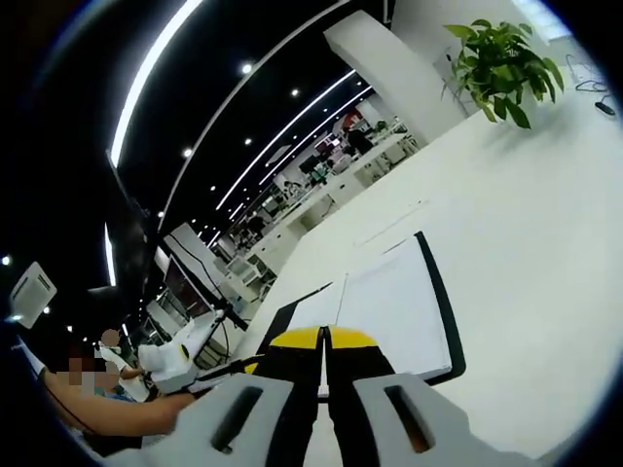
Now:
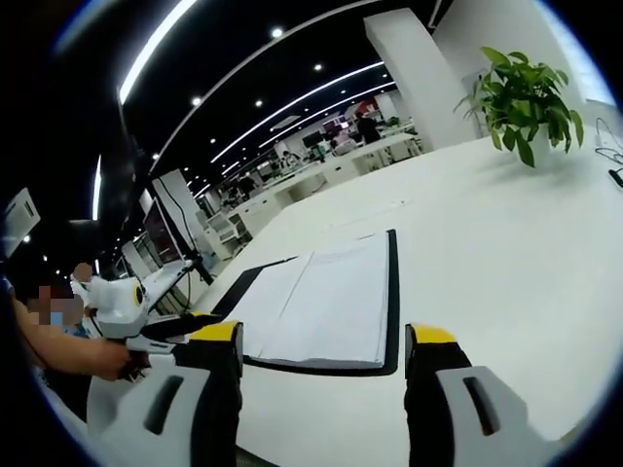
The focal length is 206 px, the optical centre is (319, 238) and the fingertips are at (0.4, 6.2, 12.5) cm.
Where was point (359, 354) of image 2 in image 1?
[426, 364]
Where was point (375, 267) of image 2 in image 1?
[414, 273]
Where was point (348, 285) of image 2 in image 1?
[394, 299]
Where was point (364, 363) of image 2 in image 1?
[435, 371]
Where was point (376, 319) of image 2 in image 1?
[432, 325]
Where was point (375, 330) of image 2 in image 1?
[435, 336]
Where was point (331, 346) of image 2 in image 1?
[400, 362]
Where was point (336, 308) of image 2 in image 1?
[388, 325]
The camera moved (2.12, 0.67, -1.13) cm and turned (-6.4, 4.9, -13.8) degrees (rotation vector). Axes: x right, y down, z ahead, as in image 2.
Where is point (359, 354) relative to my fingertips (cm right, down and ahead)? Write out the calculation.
In image 1: (426, 364)
Lens distortion: too large to triangulate
Depth ≈ 20.4 cm
Right of the camera ≈ 4.5 cm
Down from the camera ≈ 13.1 cm
From the fingertips = (right, down, depth) - fingertips = (4.5, 13.1, 20.4) - (0.4, 6.2, 12.5) = (4.1, 6.9, 7.9) cm
Between the fingers? no
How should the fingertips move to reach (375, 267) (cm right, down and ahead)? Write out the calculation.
In image 1: (414, 273)
Lens distortion: too large to triangulate
Depth ≈ 33.8 cm
Right of the camera ≈ 9.4 cm
Down from the camera ≈ 4.9 cm
From the fingertips = (right, down, depth) - fingertips = (9.4, 4.9, 33.8) - (0.4, 6.2, 12.5) = (9.0, -1.3, 21.3) cm
Between the fingers? no
